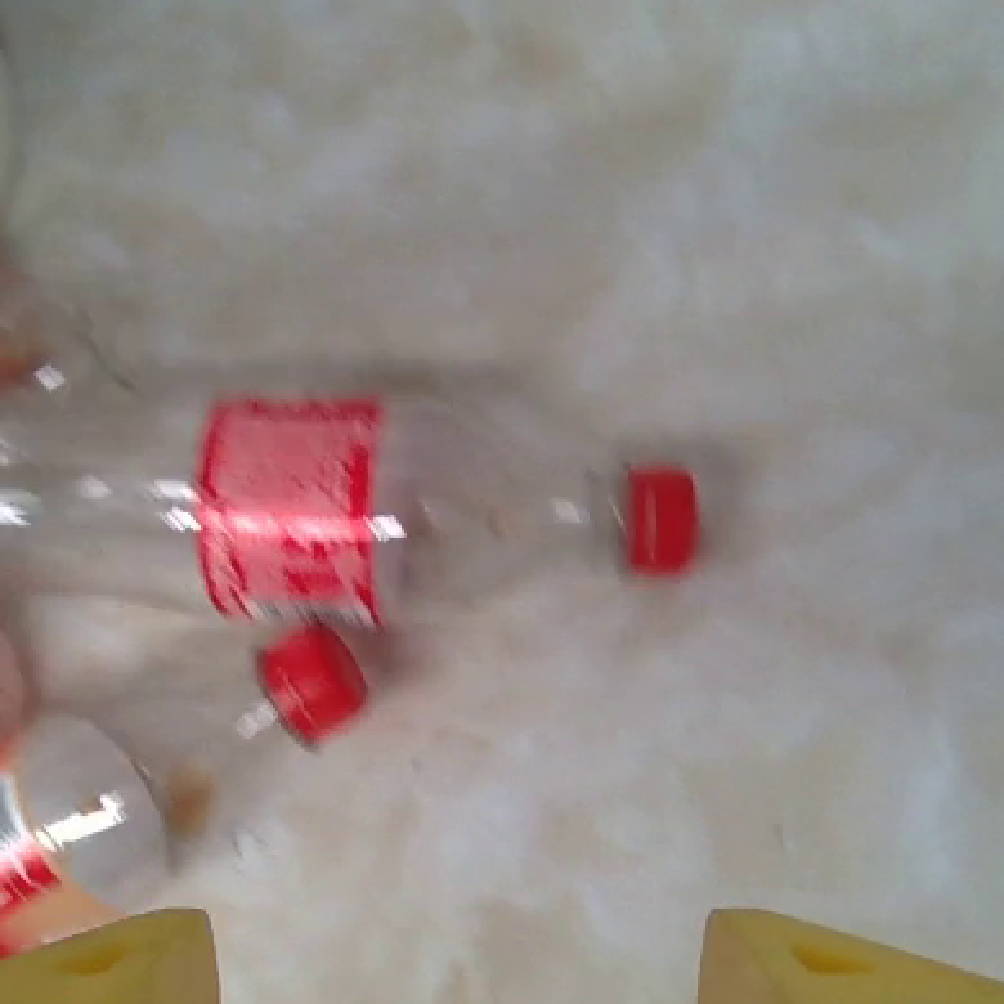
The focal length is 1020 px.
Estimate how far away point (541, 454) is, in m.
0.31
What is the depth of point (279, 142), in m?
0.39
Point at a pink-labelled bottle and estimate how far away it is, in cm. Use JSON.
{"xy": [369, 511], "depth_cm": 25.2}
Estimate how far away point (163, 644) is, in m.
0.33
